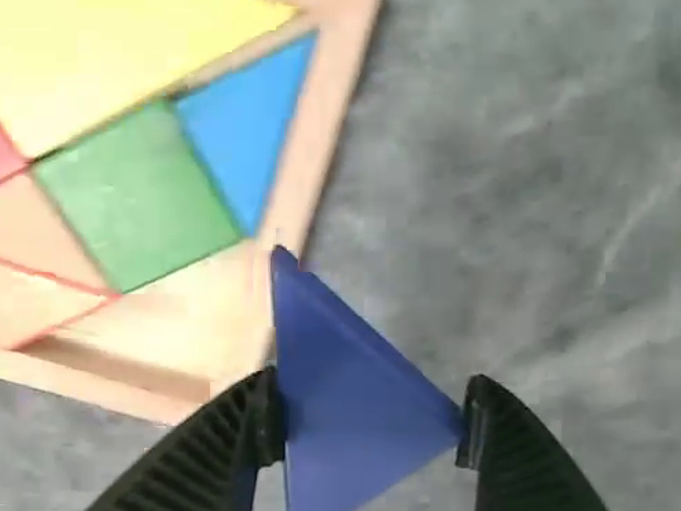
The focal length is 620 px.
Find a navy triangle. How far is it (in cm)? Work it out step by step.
Location: (348, 392)
Edge pixels: (282, 398), (435, 388)
Apparent span = sqrt((435 - 282)**2 + (398 - 388)**2) = 153 px
Physical span ~ 3.1 cm
Depth = focal length * physical span / apparent span = 620 * 3.1 / 153 = 12.6 cm
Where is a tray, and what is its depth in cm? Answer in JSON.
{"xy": [341, 117], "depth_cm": 14.3}
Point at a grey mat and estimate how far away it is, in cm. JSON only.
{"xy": [617, 172], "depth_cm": 15.1}
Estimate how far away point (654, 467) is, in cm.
18.6
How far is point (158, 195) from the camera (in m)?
0.15
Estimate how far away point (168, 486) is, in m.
0.10
